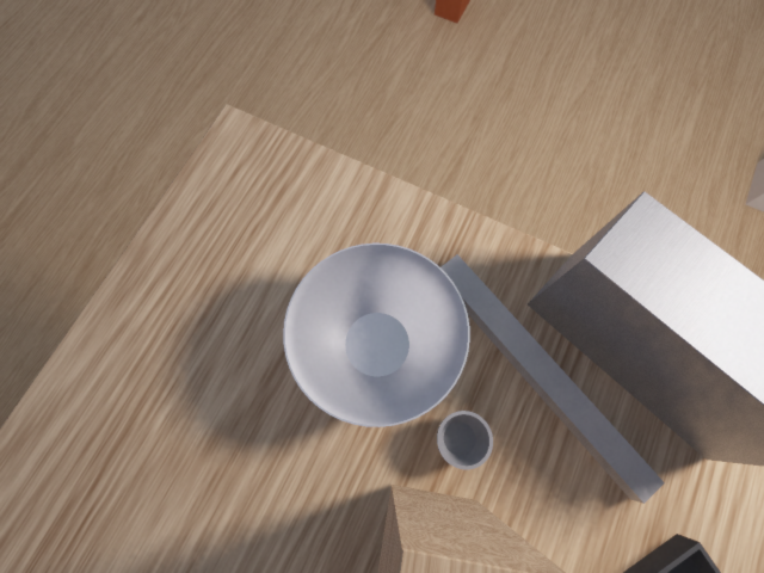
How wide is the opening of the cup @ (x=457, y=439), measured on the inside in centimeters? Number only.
4
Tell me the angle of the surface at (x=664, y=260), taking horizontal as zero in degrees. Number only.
0
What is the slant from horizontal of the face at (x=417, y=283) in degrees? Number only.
58
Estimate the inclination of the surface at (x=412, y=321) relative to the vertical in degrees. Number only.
46
